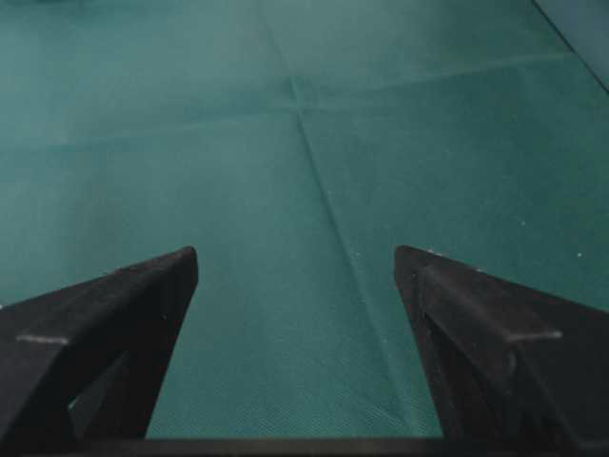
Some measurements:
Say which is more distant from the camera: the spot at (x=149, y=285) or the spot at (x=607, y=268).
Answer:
spot at (x=607, y=268)
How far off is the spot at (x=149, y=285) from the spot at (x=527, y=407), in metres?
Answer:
0.073
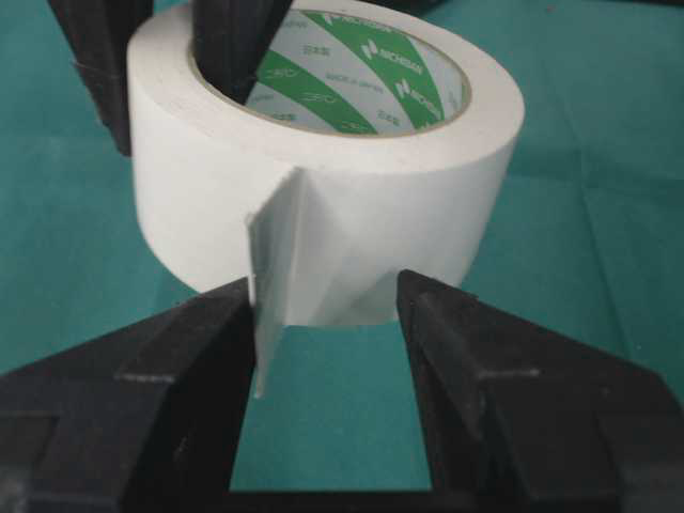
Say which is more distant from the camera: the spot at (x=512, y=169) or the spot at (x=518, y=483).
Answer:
spot at (x=512, y=169)
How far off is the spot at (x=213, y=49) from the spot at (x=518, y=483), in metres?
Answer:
0.115
